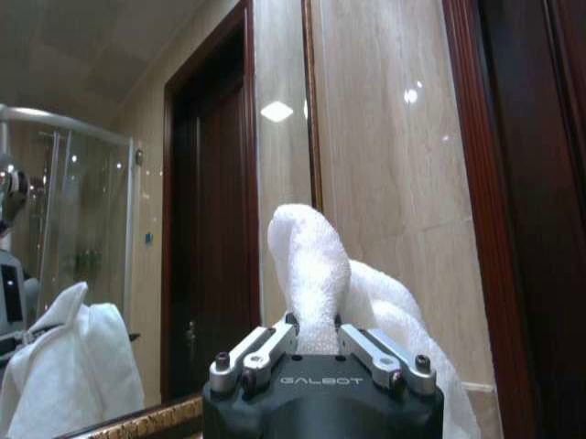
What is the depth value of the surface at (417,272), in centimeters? Approx. 79.4 centimeters
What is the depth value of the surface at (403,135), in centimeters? Approx. 86.2 centimeters
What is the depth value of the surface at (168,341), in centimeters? Approx. 150.7 centimeters
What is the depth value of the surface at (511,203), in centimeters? Approx. 71.4 centimeters
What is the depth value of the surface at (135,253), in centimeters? Approx. 178.6 centimeters
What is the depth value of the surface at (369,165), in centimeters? Approx. 92.1 centimeters
